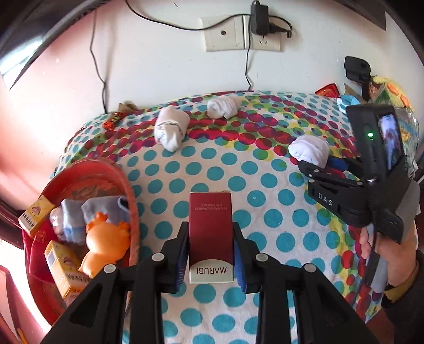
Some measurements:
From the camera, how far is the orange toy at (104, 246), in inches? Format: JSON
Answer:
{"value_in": 5.3}
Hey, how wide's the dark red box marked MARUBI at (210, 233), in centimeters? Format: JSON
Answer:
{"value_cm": 2.8}
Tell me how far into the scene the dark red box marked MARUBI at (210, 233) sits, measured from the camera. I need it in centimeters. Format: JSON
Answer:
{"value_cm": 9.6}
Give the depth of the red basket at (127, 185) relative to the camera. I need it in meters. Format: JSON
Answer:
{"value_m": 0.187}
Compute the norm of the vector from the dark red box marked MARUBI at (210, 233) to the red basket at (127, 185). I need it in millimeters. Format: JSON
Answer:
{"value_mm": 140}
